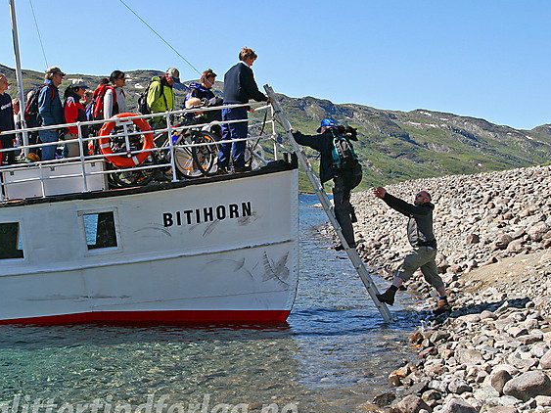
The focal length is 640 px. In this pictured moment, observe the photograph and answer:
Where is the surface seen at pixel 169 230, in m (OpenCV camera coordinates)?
(-1.92, 0.44, 11.51)

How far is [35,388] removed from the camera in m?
8.55

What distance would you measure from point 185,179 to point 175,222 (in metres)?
0.80

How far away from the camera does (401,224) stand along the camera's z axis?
27875 millimetres

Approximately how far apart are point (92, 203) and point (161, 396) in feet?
15.1

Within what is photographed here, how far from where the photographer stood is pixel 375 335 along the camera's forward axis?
11.1 metres

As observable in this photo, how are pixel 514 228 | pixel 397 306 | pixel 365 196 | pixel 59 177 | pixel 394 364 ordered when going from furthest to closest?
pixel 365 196
pixel 514 228
pixel 397 306
pixel 59 177
pixel 394 364

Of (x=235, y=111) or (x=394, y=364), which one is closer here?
(x=394, y=364)

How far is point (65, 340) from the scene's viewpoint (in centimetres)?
1093

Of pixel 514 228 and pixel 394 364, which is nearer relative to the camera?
pixel 394 364

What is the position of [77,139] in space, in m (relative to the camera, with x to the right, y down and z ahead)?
(-3.55, -1.21, 11.26)

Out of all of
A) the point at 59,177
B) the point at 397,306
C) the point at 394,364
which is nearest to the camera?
the point at 394,364

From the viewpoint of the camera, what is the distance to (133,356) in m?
9.94

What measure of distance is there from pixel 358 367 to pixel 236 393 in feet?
6.51

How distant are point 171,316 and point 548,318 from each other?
6.31 meters

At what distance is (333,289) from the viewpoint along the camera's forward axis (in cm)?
1657

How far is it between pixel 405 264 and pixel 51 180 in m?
6.89

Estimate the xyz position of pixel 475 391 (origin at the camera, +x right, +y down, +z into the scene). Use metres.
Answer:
(2.24, 2.09, 7.41)

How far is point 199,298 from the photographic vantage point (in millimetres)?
11801

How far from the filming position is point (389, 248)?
77.1ft

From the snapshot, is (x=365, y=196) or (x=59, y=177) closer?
(x=59, y=177)

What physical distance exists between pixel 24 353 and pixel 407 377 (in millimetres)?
6091

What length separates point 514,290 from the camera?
1211cm
